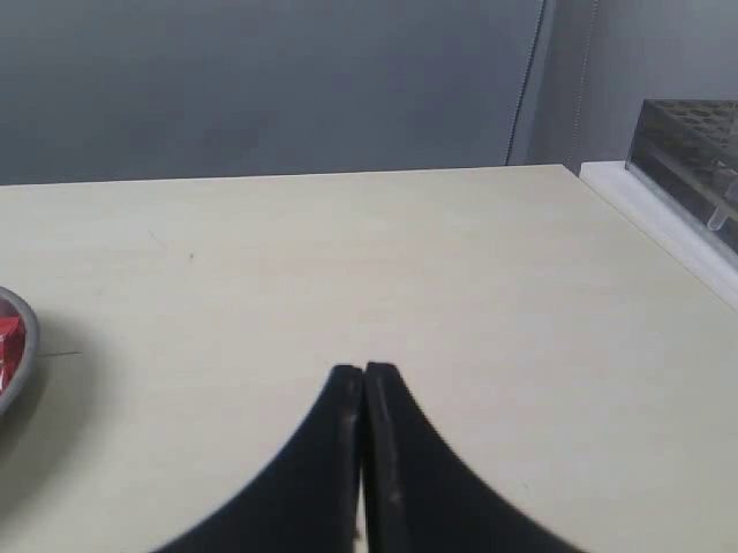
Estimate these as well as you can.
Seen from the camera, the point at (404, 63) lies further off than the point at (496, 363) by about forty-seven centimetres.
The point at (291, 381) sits thirty-eight centimetres from the camera.
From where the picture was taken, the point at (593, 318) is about forty-five centimetres away.
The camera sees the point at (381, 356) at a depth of forty-one centimetres.
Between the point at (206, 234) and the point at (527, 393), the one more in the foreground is the point at (527, 393).
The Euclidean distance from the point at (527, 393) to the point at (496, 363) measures three centimetres.
